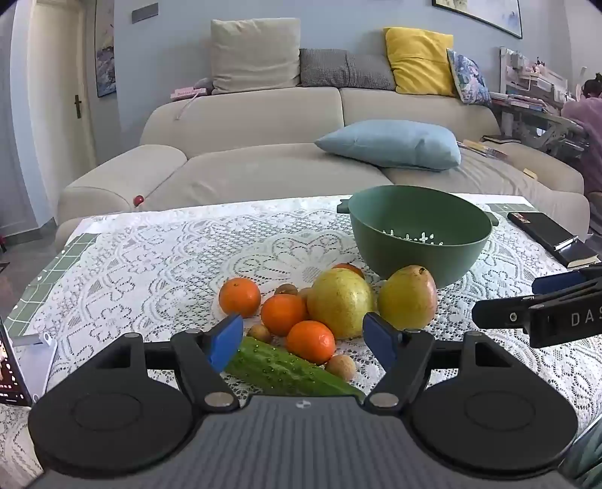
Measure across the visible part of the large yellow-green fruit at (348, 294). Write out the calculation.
True size ≈ 5.5 cm
Opposite edges: (324, 324), (362, 278)
Apparent size = √((362 - 324)² + (324 - 278)²) = 60 px
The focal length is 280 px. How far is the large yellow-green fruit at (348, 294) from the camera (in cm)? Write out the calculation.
Depth = focal length · true size / apparent size = 280 · 5.5 / 60 = 25.7 cm
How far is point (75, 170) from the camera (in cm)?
196.3
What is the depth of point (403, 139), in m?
0.74
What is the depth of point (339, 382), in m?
0.20
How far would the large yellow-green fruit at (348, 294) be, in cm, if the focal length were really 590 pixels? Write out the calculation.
Depth = focal length · true size / apparent size = 590 · 5.5 / 60 = 54.1 cm
